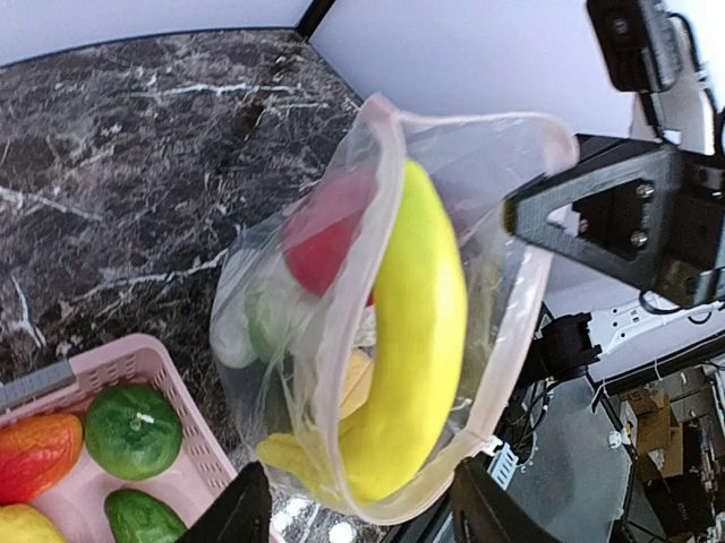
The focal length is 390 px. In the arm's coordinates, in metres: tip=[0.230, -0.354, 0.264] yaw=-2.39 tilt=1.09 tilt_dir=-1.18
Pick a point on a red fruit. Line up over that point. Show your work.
Red fruit: at (41, 447)
Spot straight below the gripper: (188, 477)
Offset right in the picture ≈ -0.116 m
Offset up in the picture ≈ -0.003 m
Picture right, in the arm's axes = (cos(yaw), sin(yaw)) = (cos(-2.39), sin(-2.39)) = (-0.731, -0.683)
Picture up, in the arm's axes = (-sin(yaw), cos(yaw)) = (0.683, -0.731)
Move = offset right × picture right + offset up × picture up = -0.116 × (-0.731, -0.683) + (-0.003) × (0.683, -0.731) = (0.083, 0.081) m
New position = tip + move = (0.230, -0.354) + (0.083, 0.081) = (0.313, -0.273) m
Length of the move = √(0.083² + 0.081²) = 0.116 m
Lined up before moving (within 0.02 m)? 0.116 ≥ 0.02, so no
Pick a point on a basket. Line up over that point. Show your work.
Basket: at (66, 387)
Spot straight below the gripper: (188, 477)
Offset right in the picture ≈ -0.103 m
Offset up in the picture ≈ 0.042 m
Picture right, in the arm's axes = (cos(yaw), sin(yaw)) = (cos(-2.39), sin(-2.39)) = (-0.731, -0.683)
Picture up, in the arm's axes = (-sin(yaw), cos(yaw)) = (0.683, -0.731)
Move = offset right × picture right + offset up × picture up = -0.103 × (-0.731, -0.683) + 0.042 × (0.683, -0.731) = (0.104, 0.040) m
New position = tip + move = (0.230, -0.354) + (0.104, 0.040) = (0.334, -0.314) m
Length of the move = √(0.104² + 0.040²) = 0.111 m
Lined up before moving (within 0.02 m)? 0.111 ≥ 0.02, so no
